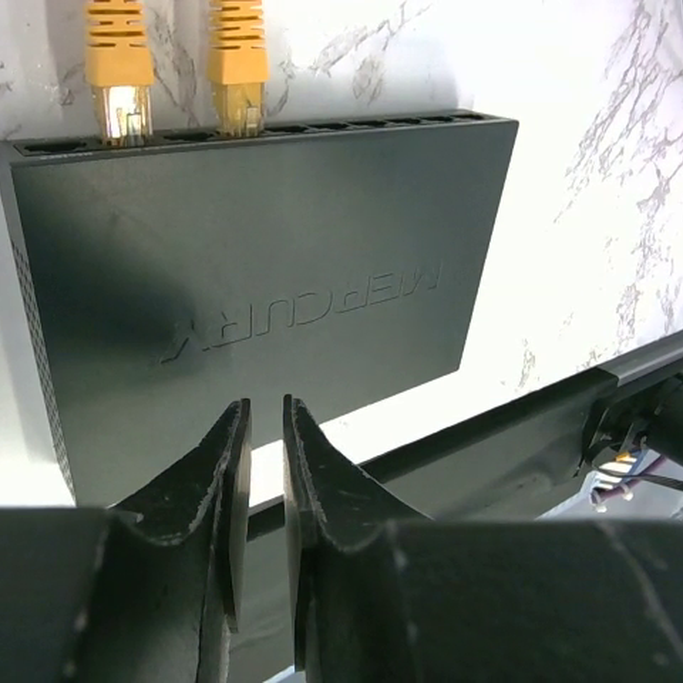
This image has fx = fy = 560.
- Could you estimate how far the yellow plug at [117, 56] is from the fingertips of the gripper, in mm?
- 91 millimeters.
